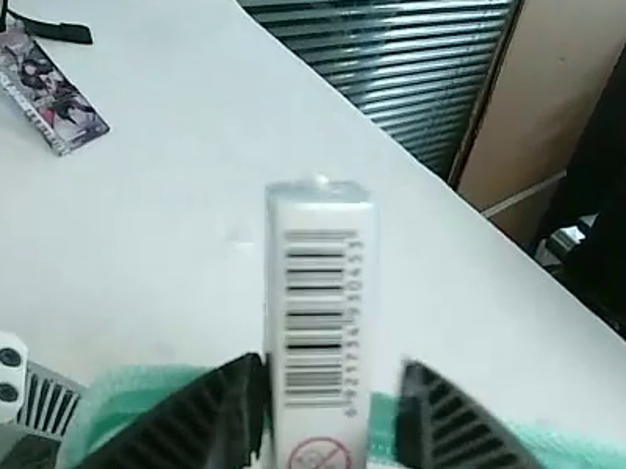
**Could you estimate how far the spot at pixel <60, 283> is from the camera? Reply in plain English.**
The spot at pixel <60, 283> has a depth from the camera of 40.1 cm.

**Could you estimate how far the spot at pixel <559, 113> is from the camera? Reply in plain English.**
The spot at pixel <559, 113> has a depth from the camera of 139.5 cm.

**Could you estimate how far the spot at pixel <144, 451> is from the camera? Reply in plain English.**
The spot at pixel <144, 451> has a depth from the camera of 10.5 cm.

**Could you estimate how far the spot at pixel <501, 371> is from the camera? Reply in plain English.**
The spot at pixel <501, 371> has a depth from the camera of 44.9 cm.

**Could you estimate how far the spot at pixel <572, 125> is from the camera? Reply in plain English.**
The spot at pixel <572, 125> has a depth from the camera of 148.2 cm.

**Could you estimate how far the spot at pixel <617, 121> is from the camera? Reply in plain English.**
The spot at pixel <617, 121> has a depth from the camera of 152.5 cm.

